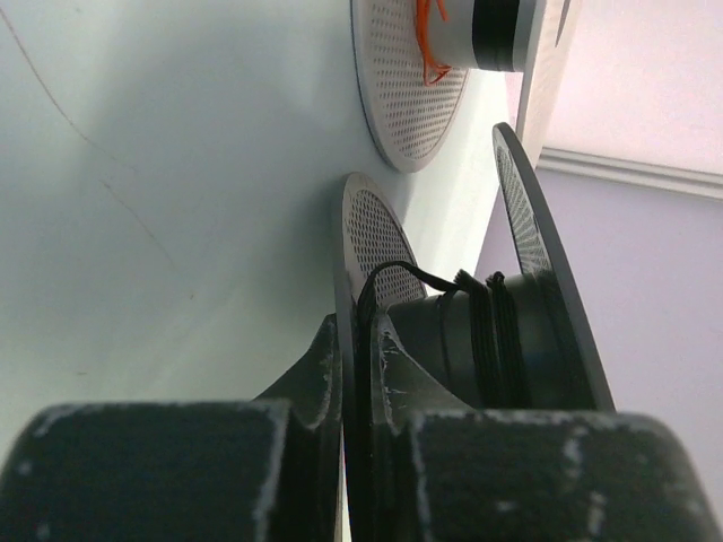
The point at [188, 294] or the point at [255, 410]: which one is farther away from the camera? Answer: point at [188, 294]
Which is nearer to us in this shot, the point at [595, 258] or the point at [170, 182]? Answer: point at [170, 182]
Does the point at [271, 29] or the point at [22, 308] sit farther from the camera? Answer: point at [271, 29]
Can you estimate how far the point at [595, 258] is from the point at [22, 308] in centimetres? A rough figure will do. Just the number. Answer: 75
